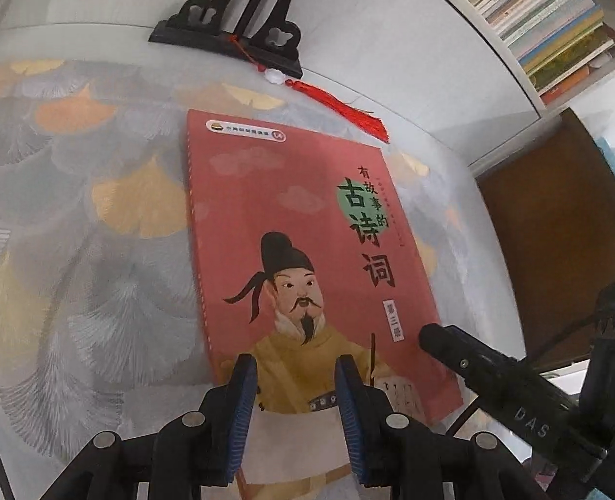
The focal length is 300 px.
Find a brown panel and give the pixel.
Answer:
(561, 252)

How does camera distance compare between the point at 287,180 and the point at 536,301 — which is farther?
the point at 536,301

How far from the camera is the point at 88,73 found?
0.484 feet

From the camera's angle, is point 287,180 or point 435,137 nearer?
point 287,180

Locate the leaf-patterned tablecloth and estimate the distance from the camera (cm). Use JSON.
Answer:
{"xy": [51, 204], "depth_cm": 10.4}

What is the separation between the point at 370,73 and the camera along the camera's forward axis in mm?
324

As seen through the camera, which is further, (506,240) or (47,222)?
(506,240)

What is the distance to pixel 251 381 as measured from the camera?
0.329ft

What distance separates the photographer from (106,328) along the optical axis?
98 mm

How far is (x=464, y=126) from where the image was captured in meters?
0.411

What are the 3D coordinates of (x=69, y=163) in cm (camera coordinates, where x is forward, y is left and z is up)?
(11.7, 12.2, 5.0)

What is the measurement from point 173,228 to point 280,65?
0.220m

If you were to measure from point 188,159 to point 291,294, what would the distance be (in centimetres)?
9.5

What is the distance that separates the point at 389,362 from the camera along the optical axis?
0.164 metres

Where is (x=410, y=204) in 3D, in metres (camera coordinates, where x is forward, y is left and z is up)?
(0.262, -0.094, 0.043)

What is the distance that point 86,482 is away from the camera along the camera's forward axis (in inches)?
1.59

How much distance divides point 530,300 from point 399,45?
40.3 cm

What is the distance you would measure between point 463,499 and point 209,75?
0.936ft

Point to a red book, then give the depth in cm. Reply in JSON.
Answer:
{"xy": [296, 233], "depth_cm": 17.1}

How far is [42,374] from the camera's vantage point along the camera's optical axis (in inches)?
2.94
